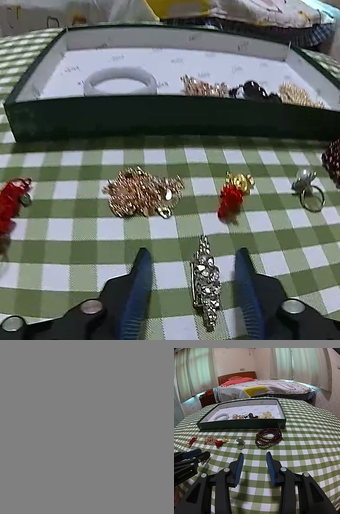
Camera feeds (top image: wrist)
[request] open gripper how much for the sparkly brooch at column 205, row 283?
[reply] 1.3 cm.
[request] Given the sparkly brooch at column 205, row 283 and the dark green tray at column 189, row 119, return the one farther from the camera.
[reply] The dark green tray.
